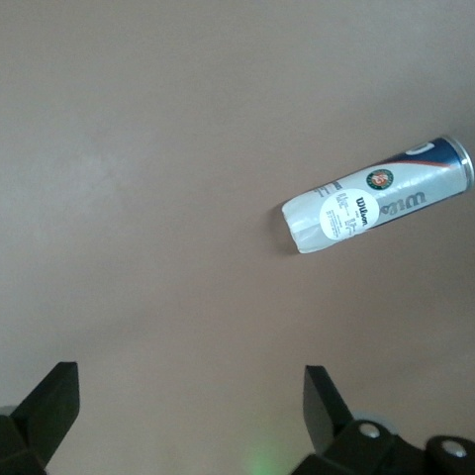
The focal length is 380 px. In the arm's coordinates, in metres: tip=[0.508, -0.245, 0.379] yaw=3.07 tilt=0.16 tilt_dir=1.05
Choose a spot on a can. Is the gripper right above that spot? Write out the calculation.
Can: at (433, 172)
Going straight down, the gripper lands at: (227, 222)
Gap right in the image ≈ 0.239 m
Gap up in the image ≈ 0.069 m
Image right, in the arm's axes = (cos(yaw), sin(yaw)) = (cos(3.07), sin(3.07)) = (-0.997, 0.072)
Image up, in the arm's axes = (-sin(yaw), cos(yaw)) = (-0.072, -0.997)
Move = gap right * image right + gap up * image up = 0.239 * (-0.997, 0.072) + 0.069 * (-0.072, -0.997) = (-0.243, -0.052) m
Goal = tip + move = (0.508, -0.245) + (-0.243, -0.052) = (0.265, -0.297) m
Length of the move = sqrt((-0.243)^2 + (-0.052)^2) = 0.249 m
Lined up (within 0.02 m)? 0.249 >= 0.02, so no
